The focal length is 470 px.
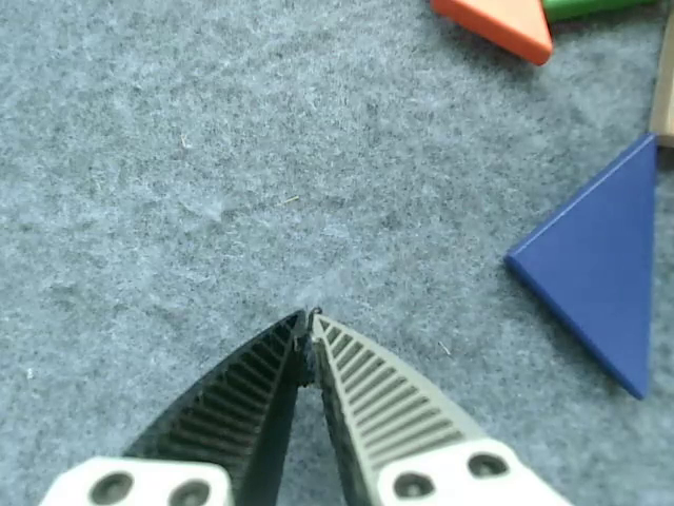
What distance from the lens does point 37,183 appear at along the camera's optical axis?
0.14m

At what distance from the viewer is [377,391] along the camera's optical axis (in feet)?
0.31

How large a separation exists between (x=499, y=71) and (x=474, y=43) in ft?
0.03

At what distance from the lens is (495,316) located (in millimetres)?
128

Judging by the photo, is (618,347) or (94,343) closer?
(618,347)

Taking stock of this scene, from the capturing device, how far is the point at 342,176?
0.14 meters

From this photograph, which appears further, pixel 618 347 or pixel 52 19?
pixel 52 19

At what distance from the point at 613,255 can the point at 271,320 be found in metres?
0.09

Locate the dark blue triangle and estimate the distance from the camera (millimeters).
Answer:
[594,274], 117 millimeters

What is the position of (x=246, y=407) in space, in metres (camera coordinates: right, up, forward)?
(-0.018, -0.030, 0.094)

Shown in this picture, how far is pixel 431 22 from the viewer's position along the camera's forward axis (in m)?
0.13

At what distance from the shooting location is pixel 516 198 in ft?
0.42

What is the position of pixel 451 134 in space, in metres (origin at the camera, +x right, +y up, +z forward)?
(0.032, 0.033, 0.132)

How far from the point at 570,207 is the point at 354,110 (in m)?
0.06

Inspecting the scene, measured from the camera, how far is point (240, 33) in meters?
0.14

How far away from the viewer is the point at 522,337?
12.7 centimetres

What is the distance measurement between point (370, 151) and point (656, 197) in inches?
3.00
